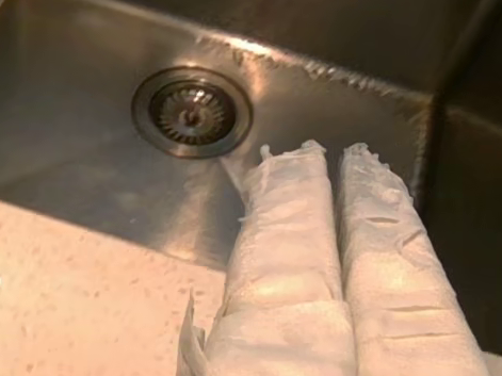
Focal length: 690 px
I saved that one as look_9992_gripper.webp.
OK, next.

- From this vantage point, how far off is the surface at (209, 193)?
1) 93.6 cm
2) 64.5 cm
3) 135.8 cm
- 2
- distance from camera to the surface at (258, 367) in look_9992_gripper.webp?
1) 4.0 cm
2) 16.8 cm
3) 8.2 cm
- 3
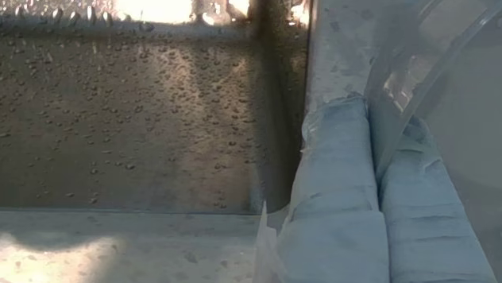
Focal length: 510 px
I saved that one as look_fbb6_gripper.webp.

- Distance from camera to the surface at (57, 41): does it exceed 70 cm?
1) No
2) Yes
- 1
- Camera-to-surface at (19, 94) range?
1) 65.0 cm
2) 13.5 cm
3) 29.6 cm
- 3
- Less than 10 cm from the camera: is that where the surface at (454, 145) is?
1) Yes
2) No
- 2
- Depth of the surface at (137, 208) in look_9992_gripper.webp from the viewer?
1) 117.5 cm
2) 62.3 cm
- 2
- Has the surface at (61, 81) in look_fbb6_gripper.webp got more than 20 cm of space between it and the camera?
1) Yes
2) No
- 1
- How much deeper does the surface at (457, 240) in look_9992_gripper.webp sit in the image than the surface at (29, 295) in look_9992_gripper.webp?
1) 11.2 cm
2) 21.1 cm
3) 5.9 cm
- 2
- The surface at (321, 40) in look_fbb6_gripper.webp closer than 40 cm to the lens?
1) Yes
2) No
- 1
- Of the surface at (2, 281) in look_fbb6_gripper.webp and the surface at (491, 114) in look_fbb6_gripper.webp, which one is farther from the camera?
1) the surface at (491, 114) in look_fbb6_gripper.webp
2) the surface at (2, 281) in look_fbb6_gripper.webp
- 2
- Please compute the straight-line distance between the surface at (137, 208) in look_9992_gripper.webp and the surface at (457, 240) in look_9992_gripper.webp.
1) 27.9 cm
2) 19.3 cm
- 1
